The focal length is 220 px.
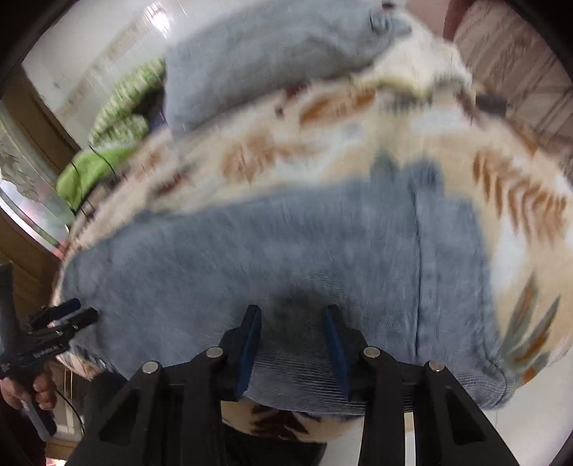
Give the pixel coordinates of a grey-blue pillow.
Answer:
(258,54)

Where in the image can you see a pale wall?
[90, 54]

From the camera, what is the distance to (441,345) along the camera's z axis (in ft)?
0.329

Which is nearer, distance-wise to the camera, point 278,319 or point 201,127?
point 278,319

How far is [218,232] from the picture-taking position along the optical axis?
0.166 metres

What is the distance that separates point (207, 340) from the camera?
151 mm

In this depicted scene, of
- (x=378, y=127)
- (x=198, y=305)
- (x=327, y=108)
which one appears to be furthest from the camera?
(x=327, y=108)

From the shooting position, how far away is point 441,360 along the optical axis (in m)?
0.096

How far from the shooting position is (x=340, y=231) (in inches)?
5.77

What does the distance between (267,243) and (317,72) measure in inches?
17.21

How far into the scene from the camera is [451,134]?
197 millimetres

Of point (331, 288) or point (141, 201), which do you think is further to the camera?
point (141, 201)

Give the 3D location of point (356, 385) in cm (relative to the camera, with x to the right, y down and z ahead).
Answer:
(2.3, 4.5, 6.3)

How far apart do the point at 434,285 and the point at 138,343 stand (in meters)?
0.259

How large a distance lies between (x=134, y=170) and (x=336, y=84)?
58.5 centimetres

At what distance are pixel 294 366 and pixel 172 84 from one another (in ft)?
2.278

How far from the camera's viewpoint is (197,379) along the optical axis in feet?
0.204

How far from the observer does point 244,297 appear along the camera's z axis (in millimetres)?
152

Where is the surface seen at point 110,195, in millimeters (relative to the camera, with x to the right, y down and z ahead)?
(-548, -177, 491)
